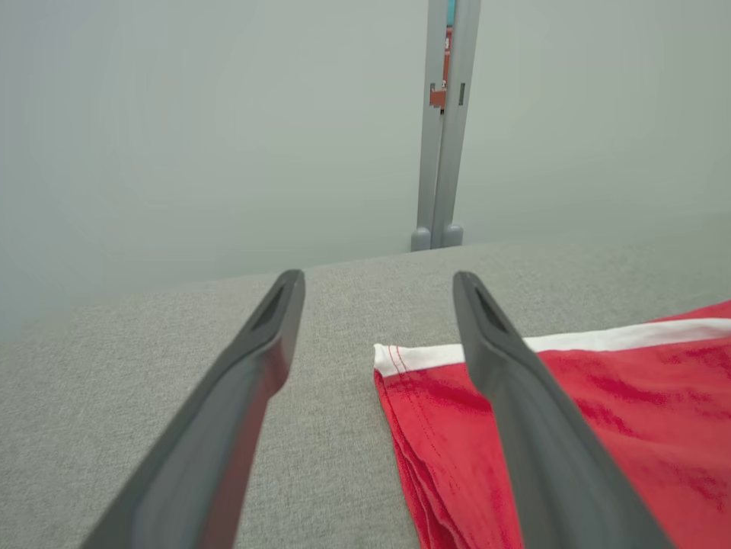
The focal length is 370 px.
In this picture, how far from the camera is point (662, 427) (mm)? -> About 213 millimeters
In this picture, how far from the camera is the garment at (637, 412) (mm)? -> About 221 millimeters
In this picture, how far from the camera is point (421, 199) (mm)? -> About 701 millimeters
In this picture, how far from the camera is point (178, 247) (mm)? -> About 656 millimeters
In this picture, how far from the camera is point (227, 466) (mm)? -> About 64 millimeters
In this picture, how far from the camera is point (615, 273) (mm)? -> About 373 millimeters
